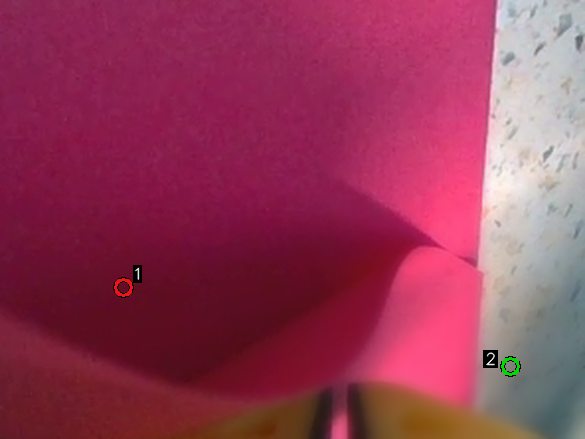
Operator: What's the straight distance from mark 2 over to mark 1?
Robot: around 8.6 centimetres
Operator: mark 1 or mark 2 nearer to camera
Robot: mark 1
